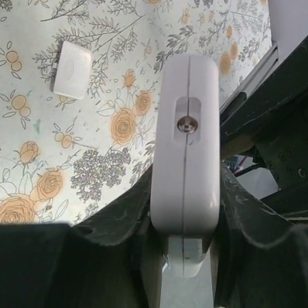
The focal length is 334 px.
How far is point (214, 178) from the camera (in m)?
0.085
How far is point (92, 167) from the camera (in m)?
0.349
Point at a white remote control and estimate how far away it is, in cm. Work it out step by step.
Position in the image: (186, 146)
Edge pixels: (152, 164), (217, 166)
Size in the image = sqrt((217 - 152)^2 + (166 - 164)^2) = 65 px
Real size: about 1.7 cm
Depth = focal length * real size / size in the image = 334 * 1.7 / 65 = 8.7 cm
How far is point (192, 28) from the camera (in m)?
0.477
